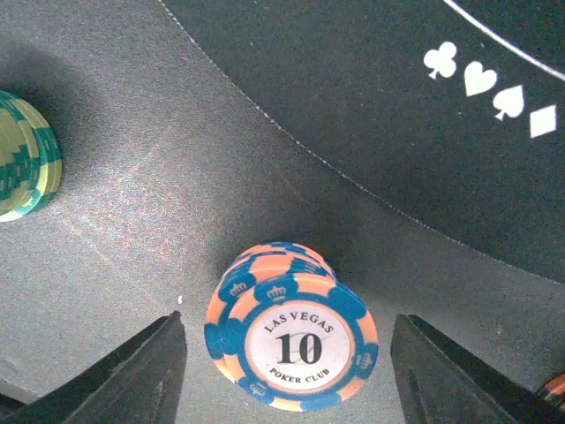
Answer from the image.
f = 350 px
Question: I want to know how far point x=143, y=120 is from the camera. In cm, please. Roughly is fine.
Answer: Point x=143, y=120 sits about 10 centimetres away.

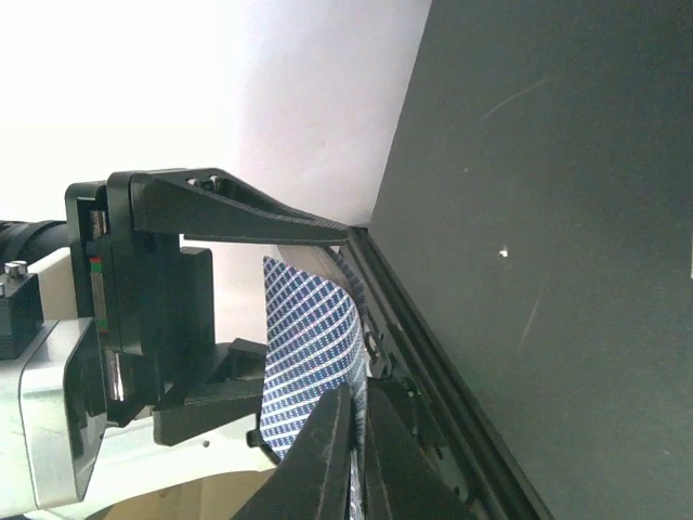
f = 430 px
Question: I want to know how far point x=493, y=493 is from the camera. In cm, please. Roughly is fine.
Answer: Point x=493, y=493 sits about 30 centimetres away.

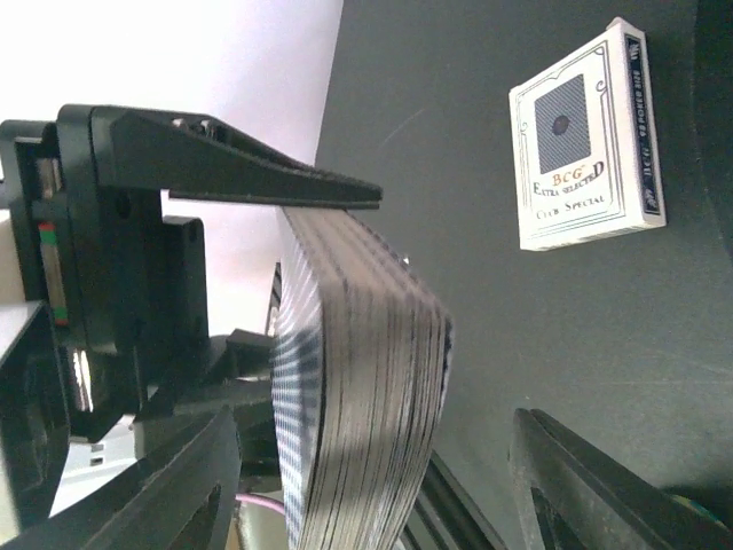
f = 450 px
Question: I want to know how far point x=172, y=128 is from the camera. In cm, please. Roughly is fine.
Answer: Point x=172, y=128 sits about 12 centimetres away.

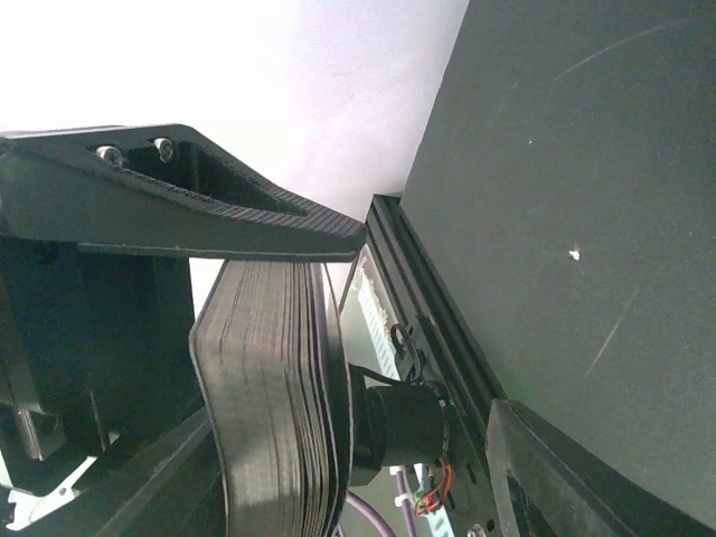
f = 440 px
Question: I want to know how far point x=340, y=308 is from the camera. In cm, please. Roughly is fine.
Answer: Point x=340, y=308 sits about 68 centimetres away.

